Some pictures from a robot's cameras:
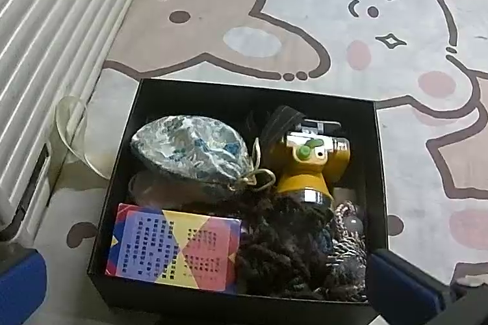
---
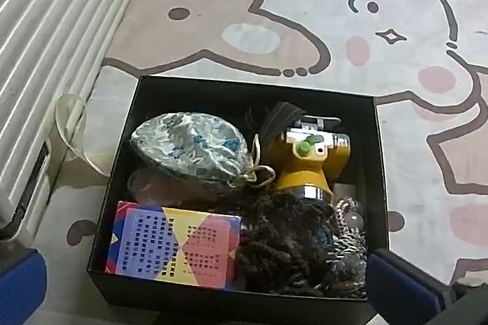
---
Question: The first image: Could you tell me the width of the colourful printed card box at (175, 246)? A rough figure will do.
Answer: roughly 5 centimeters

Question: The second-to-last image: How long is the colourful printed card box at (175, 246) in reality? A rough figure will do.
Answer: roughly 9 centimeters

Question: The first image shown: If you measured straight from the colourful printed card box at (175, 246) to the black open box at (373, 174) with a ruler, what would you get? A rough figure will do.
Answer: roughly 16 centimeters

